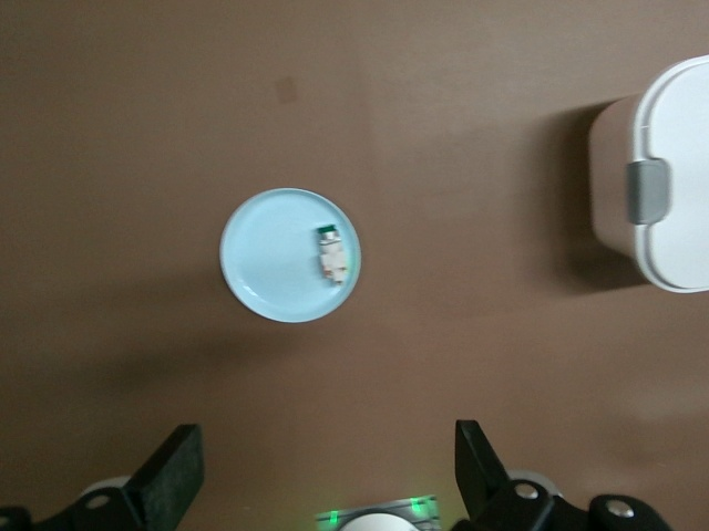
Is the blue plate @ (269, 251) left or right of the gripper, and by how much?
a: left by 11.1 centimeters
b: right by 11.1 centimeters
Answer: a
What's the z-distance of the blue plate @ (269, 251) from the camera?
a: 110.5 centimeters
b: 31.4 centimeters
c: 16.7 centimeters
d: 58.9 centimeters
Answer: d
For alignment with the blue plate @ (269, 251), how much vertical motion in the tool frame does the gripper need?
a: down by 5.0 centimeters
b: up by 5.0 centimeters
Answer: b
